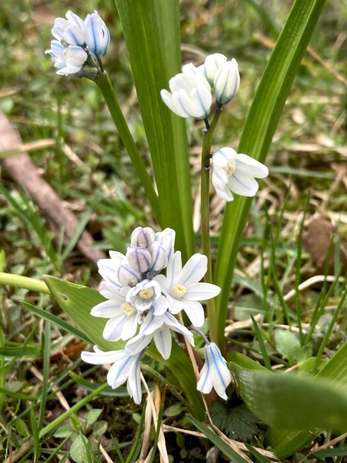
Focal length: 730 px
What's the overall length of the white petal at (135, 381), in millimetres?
14 millimetres
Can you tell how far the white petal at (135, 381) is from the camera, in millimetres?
213 millimetres
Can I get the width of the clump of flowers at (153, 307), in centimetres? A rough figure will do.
4 centimetres
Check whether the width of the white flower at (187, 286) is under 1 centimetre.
nope
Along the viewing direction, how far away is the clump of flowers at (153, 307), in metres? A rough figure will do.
0.20 metres
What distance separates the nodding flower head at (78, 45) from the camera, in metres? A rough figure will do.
0.21 metres
